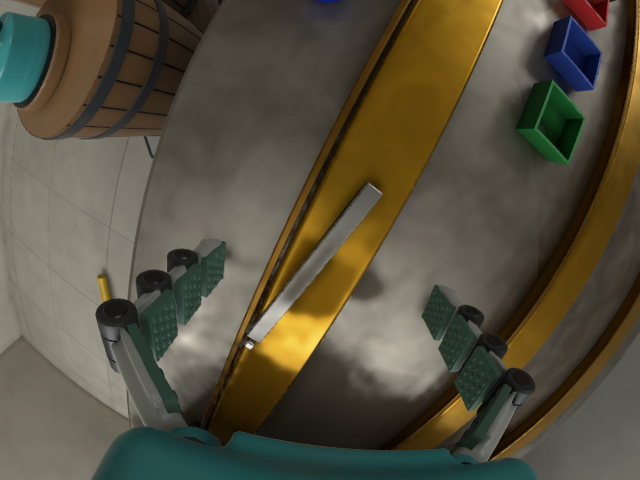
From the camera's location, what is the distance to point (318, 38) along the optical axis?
195 mm

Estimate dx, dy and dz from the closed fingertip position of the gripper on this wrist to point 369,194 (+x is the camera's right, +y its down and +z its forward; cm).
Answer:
(3.2, -5.7, 5.5)

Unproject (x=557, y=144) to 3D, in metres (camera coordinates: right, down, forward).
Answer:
(0.252, -0.101, 0.207)

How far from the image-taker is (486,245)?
0.252 m

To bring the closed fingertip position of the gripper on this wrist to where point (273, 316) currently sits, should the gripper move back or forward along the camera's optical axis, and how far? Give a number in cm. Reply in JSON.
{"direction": "forward", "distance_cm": 9.3}

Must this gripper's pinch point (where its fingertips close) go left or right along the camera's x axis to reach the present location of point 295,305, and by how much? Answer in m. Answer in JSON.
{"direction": "left", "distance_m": 0.027}

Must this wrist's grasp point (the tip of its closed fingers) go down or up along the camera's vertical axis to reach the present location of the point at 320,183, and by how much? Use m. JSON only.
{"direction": "up", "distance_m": 0.067}

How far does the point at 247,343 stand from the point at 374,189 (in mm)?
181

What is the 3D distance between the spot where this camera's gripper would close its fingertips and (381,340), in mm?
182

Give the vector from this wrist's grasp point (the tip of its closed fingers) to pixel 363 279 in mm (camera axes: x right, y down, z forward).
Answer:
(37, 16, 120)

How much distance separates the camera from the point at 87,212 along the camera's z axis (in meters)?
1.149

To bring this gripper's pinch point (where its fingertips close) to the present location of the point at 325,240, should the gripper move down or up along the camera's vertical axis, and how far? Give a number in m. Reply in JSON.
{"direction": "up", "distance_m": 0.023}

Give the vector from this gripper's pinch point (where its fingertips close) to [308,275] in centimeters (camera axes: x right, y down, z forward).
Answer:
(-1.5, 0.6, 7.8)

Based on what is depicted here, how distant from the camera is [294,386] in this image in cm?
32.3

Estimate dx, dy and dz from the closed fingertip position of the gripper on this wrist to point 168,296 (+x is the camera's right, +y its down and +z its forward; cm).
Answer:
(-5.9, -0.3, -6.1)

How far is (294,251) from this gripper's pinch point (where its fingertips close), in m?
0.088

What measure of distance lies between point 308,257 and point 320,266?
1.2cm

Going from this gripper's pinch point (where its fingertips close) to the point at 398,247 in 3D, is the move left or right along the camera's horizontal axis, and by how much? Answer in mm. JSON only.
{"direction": "right", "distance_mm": 69}

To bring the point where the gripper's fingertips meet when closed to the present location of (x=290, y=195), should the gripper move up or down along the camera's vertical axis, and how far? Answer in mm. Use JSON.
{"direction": "up", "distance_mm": 62}
